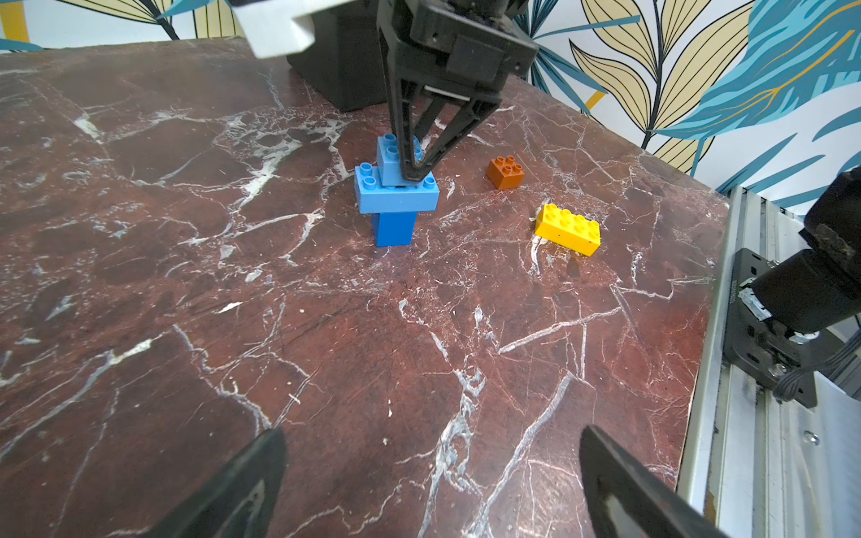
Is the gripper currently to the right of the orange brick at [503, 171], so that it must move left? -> nope
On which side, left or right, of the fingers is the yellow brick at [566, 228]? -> right
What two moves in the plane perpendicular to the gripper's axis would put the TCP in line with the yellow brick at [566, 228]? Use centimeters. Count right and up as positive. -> (14.4, -2.3)
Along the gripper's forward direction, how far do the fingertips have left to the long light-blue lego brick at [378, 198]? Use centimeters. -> 16.6
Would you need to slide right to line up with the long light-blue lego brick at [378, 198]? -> nope
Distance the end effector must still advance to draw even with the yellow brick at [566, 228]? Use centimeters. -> 23.9
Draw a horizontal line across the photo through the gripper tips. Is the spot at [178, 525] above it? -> nope
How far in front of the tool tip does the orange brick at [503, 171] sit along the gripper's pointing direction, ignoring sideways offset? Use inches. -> 12.0
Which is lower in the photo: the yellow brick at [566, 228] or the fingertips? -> the fingertips
